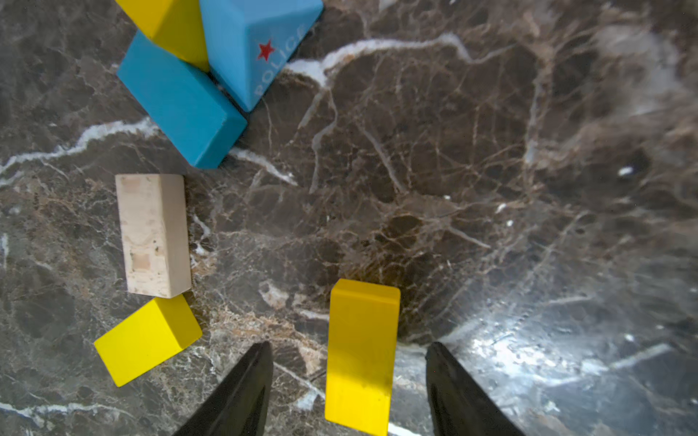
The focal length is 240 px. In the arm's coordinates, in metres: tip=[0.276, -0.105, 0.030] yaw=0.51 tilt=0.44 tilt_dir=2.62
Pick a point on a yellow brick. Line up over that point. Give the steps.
Yellow brick: at (360, 355)
Going straight down, the gripper lands at: (346, 355)
Error right in the picture ≈ 0.005 m
Error up in the picture ≈ 0.002 m
Picture right, in the arm's axes = (cos(yaw), sin(yaw)) = (cos(0.51), sin(0.51)) = (0.873, 0.488)
Picture up, in the arm's axes = (-sin(yaw), cos(yaw)) = (-0.488, 0.873)
Move = error right · picture right + error up · picture up = 0.005 · (0.873, 0.488) + 0.002 · (-0.488, 0.873) = (0.003, 0.004) m
Goal = tip + move = (0.276, -0.105) + (0.003, 0.004) = (0.279, -0.101) m
Distance to move = √(0.003² + 0.004²) = 0.005 m
Lined up before moving (within 0.02 m)? 0.005 < 0.02, so yes
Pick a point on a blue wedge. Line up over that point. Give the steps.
Blue wedge: at (257, 48)
Going straight down, the gripper lands at: (346, 355)
Error right in the picture ≈ -0.036 m
Error up in the picture ≈ 0.110 m
Picture right, in the arm's axes = (cos(yaw), sin(yaw)) = (cos(0.51), sin(0.51)) = (0.873, 0.488)
Picture up, in the arm's axes = (-sin(yaw), cos(yaw)) = (-0.488, 0.873)
Move = error right · picture right + error up · picture up = -0.036 · (0.873, 0.488) + 0.110 · (-0.488, 0.873) = (-0.085, 0.078) m
Goal = tip + move = (0.276, -0.105) + (-0.085, 0.078) = (0.191, -0.027) m
Distance to move = √((-0.085)² + 0.078²) = 0.115 m
Lined up before moving (within 0.02 m)? 0.115 ≥ 0.02, so no
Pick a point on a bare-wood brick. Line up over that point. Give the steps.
Bare-wood brick: at (153, 235)
Going straight down, the gripper lands at: (346, 355)
Error right in the picture ≈ -0.102 m
Error up in the picture ≈ 0.039 m
Picture right, in the arm's axes = (cos(yaw), sin(yaw)) = (cos(0.51), sin(0.51)) = (0.873, 0.488)
Picture up, in the arm's axes = (-sin(yaw), cos(yaw)) = (-0.488, 0.873)
Move = error right · picture right + error up · picture up = -0.102 · (0.873, 0.488) + 0.039 · (-0.488, 0.873) = (-0.108, -0.016) m
Goal = tip + move = (0.276, -0.105) + (-0.108, -0.016) = (0.168, -0.121) m
Distance to move = √((-0.108)² + (-0.016)²) = 0.109 m
Lined up before moving (within 0.02 m)? 0.109 ≥ 0.02, so no
